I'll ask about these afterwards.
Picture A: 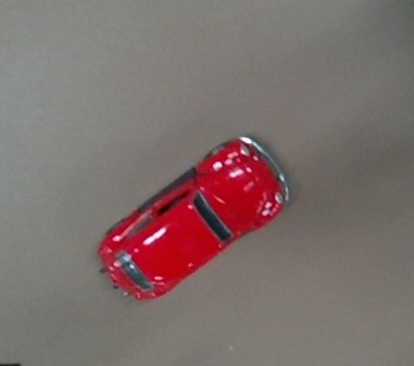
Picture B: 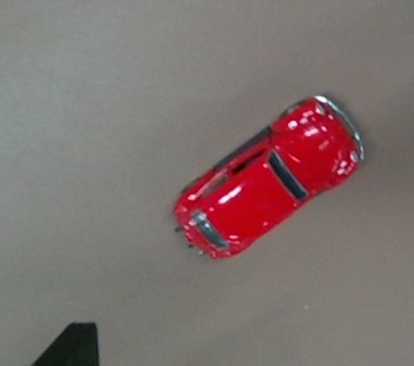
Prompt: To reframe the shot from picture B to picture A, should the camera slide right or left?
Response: right

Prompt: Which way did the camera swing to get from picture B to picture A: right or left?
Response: right

